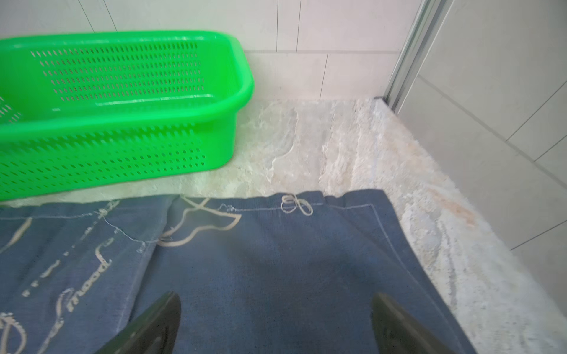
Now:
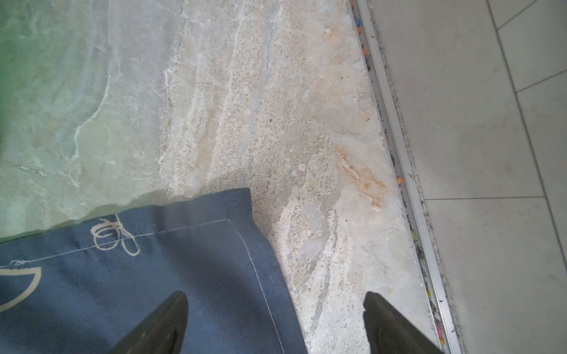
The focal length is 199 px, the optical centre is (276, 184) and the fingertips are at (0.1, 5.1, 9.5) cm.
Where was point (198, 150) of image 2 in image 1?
[342, 177]
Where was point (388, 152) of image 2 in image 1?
[465, 197]
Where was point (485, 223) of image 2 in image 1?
out of view
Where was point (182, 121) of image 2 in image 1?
[332, 164]
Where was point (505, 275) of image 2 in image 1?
out of view
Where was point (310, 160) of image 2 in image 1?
[414, 192]
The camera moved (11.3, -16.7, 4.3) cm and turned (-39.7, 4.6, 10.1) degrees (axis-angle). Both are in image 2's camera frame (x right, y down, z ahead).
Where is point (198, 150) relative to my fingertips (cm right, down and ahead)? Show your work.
Match in image 1: (342, 177)
Lens distortion: small
Without the rotation = (342, 177) rotated by (39.7, -4.6, -10.1) degrees = (326, -6)
Disparity in y = -6 - 150 = -156 px
Pixels from centre = -6 - 184 = -190 px
Depth = (focal length * move down - pixels from centre * move ahead) / disparity = (199 * (-16.7) - (-190) * 4.3) / (-156) = (-3323.3 - (-817)) / (-156) = -2506.3 / (-156) = 16.1 cm
Right of the camera = (x - centre x) * depth / focal length = (198 - 276) * 16.1 / 199 = -6.3 cm
Down from the camera = (y - centre y) * depth / focal length = (150 - 184) * 16.1 / 199 = -2.8 cm
From the fingertips = (right, down, depth) - fingertips = (-6.3, -2.8, 16.1) - (0.1, 5.1, 9.5) = (-6.4, -7.9, 6.6) cm
Is that point where the fingertips would close? no
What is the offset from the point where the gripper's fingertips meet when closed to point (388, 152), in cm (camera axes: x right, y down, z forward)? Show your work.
Match in image 1: (465, 197)
Lens distortion: small
Without the rotation = (465, 197) rotated by (39.7, -4.6, -10.1) degrees = (472, 1)
Disparity in y = 1 - 152 = -151 px
Pixels from centre = 1 - 184 = -183 px
Depth = (focal length * move down - pixels from centre * move ahead) / disparity = (199 * (-16.7) - (-183) * 4.3) / (-151) = (-3323.3 - (-786.9)) / (-151) = -2536.4 / (-151) = 16.8 cm
Right of the camera ~ 9.5 cm
Down from the camera ~ -2.5 cm
From the fingertips = (right, down, depth) - fingertips = (9.5, -2.5, 16.8) - (0.1, 5.1, 9.5) = (9.4, -7.6, 7.3) cm
Is that point where the fingertips would close? no
